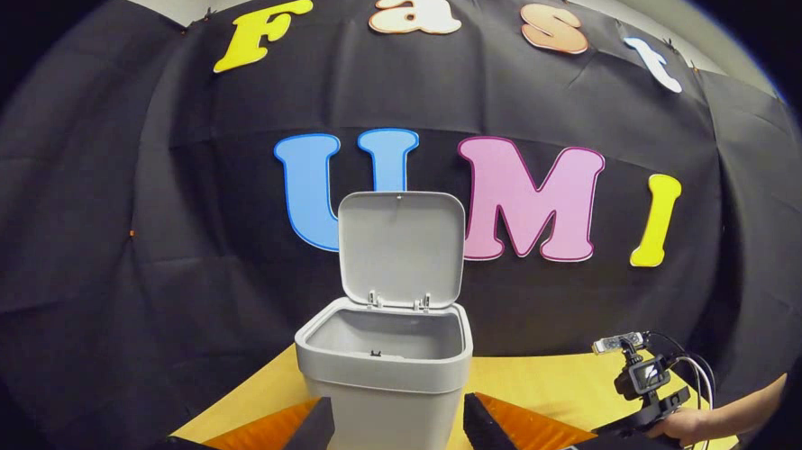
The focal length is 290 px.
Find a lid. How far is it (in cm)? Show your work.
Position in the image: (402, 225)
Edge pixels: (339, 250), (463, 250)
Apparent size = 463 - 339 = 124 px
True size: about 20.1 cm
Depth = focal length * true size / apparent size = 290 * 20.1 / 124 = 47.0 cm
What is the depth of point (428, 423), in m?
0.295
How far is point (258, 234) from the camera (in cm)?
69.8
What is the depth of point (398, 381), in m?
0.280
